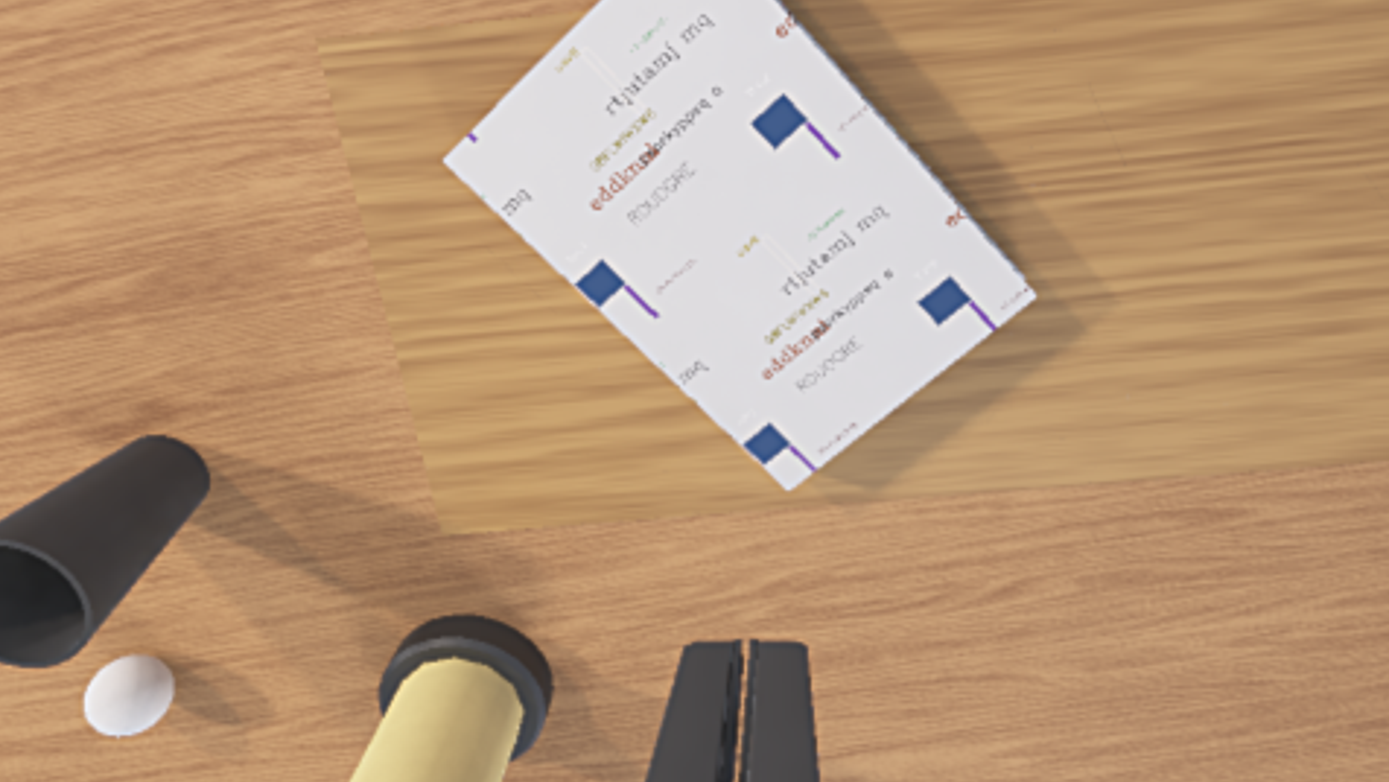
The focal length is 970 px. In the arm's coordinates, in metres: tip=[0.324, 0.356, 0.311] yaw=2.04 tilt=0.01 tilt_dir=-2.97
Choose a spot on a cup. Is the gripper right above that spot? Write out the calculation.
Cup: pixel (83, 541)
Going straight down, the gripper lands at: (784, 168)
Offset right in the picture ~ -0.297 m
Offset up in the picture ~ -0.142 m
Picture right, in the arm's axes = (cos(yaw), sin(yaw)) = (cos(2.04), sin(2.04)) = (-0.452, 0.892)
Picture up, in the arm's axes = (-sin(yaw), cos(yaw)) = (-0.892, -0.452)
Move = offset right * picture right + offset up * picture up = -0.297 * (-0.452, 0.892) + (-0.142) * (-0.892, -0.452) = (0.261, -0.201) m
Target = tip + move = (0.324, 0.356) + (0.261, -0.201) = (0.585, 0.155) m
Distance to move = sqrt(0.261**2 + (-0.201)**2) = 0.329 m
Lined up (within 0.02 m)? 0.329 >= 0.02, so no
